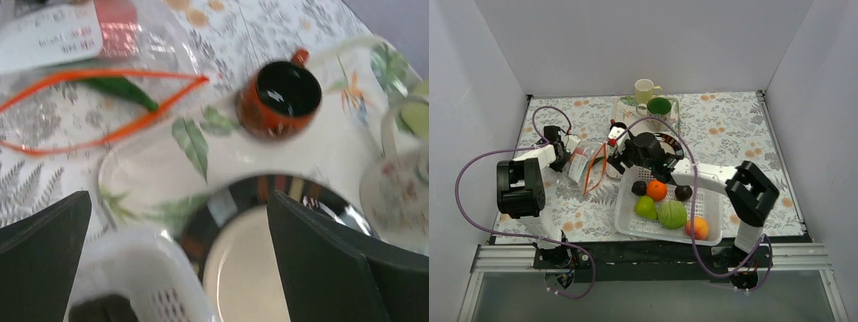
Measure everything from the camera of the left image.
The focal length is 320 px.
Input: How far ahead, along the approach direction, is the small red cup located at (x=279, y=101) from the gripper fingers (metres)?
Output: 0.203 metres
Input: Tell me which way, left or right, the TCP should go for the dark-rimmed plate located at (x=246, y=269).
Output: right
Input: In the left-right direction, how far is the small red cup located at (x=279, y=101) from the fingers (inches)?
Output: 4.4 inches right
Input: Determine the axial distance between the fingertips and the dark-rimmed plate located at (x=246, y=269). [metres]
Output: 0.032 metres
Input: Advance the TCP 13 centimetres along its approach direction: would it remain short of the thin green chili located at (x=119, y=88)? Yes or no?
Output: yes
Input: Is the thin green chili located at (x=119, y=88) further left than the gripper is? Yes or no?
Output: yes
